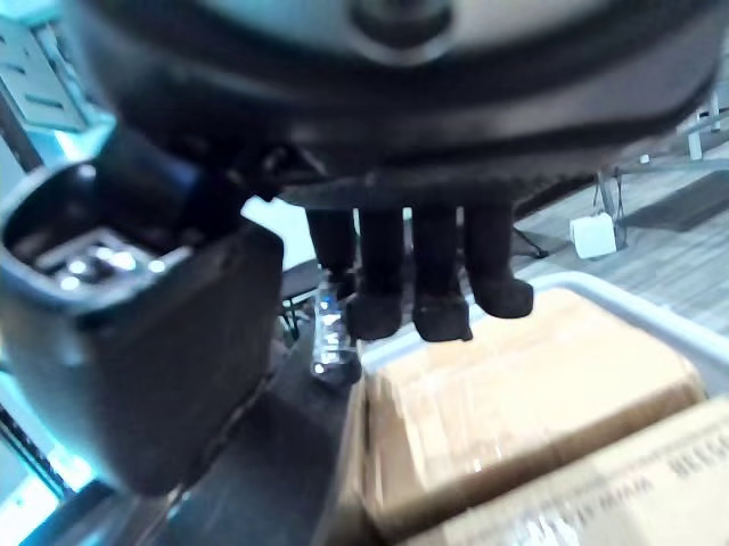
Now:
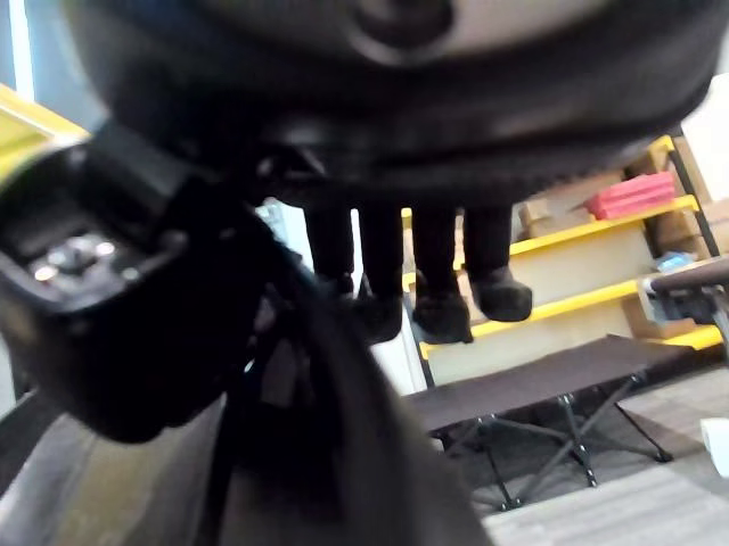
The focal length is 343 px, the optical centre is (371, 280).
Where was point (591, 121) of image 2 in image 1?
on the gripper
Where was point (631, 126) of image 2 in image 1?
on the gripper
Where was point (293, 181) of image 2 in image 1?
on the gripper
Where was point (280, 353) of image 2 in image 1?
moved
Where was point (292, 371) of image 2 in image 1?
moved
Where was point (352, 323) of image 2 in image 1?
on the gripper
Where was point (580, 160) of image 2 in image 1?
on the gripper
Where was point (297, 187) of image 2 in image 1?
on the gripper
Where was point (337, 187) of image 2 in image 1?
on the gripper
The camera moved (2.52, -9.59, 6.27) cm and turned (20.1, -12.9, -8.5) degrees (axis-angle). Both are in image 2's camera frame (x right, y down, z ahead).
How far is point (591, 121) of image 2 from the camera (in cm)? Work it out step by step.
Match in image 1: it moves with the camera, so can't triangulate
Depth by eye ~ 5.3 cm
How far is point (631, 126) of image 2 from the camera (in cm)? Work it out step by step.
Match in image 1: it moves with the camera, so can't triangulate
Depth by eye ~ 5.5 cm
